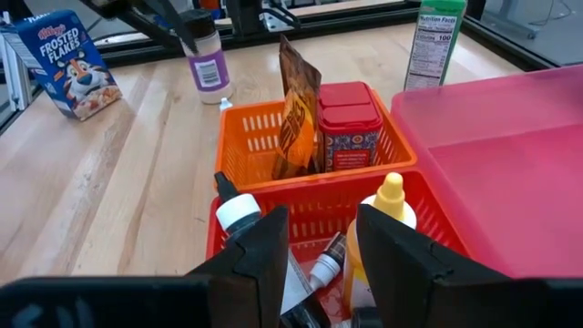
how much sideways and how much vertical for the gripper to target the yellow-capped bottle at pixel x=391, y=194
Use inches.
1.1 inches right and 0.1 inches up
Would you need to slide right to line up with the red tin at pixel x=349, y=123?
yes
Up or down from the gripper's aim in the wrist cam: how far to the red tin at pixel x=349, y=123? Use inches.
0.4 inches up
Would the red tin at pixel x=349, y=123 remain out ahead of the end effector after it moves 2.2 inches forward?
yes
